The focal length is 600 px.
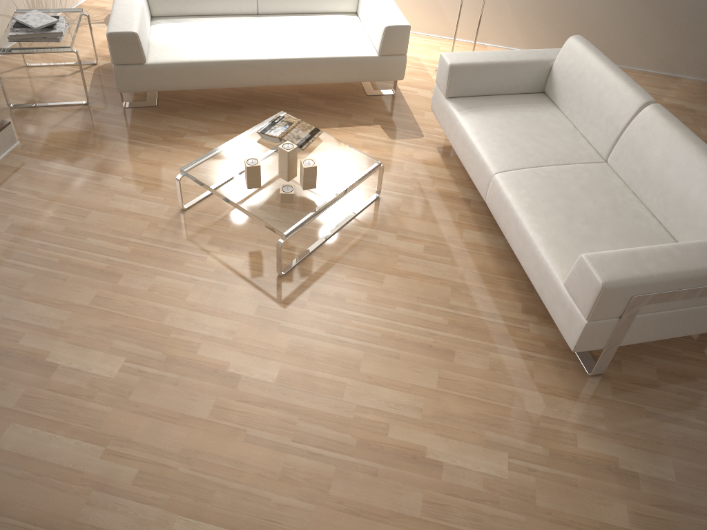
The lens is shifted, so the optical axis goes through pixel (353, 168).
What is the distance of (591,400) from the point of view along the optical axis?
2.39 metres

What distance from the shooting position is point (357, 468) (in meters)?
2.11

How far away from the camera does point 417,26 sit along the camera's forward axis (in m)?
4.93

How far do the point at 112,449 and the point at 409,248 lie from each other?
154cm

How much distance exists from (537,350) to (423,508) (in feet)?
2.79

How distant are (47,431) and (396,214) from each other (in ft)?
5.94

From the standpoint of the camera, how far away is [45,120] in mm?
3613

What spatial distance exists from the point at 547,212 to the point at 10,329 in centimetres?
231

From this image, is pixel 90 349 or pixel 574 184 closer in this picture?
pixel 90 349

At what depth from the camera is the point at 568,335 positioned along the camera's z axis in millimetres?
2347

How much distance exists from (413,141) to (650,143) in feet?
4.56

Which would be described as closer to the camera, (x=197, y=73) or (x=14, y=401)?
(x=14, y=401)

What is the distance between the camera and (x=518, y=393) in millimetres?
2395

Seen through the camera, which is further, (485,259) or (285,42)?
(285,42)

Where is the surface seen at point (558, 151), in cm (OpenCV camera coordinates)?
(103, -8, 304)

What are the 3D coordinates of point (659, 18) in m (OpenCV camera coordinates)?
(2.26, -1.11, 4.48)

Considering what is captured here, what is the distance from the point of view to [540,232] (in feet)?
8.46

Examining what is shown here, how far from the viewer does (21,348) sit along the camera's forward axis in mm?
2387

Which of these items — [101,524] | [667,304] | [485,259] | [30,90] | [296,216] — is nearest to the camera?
[101,524]

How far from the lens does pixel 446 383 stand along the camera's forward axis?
2406 mm

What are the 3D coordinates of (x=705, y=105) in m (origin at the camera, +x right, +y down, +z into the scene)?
(2.54, -0.45, 4.36)

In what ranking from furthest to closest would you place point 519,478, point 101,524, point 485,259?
point 485,259
point 519,478
point 101,524

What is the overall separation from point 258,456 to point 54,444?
0.71 meters
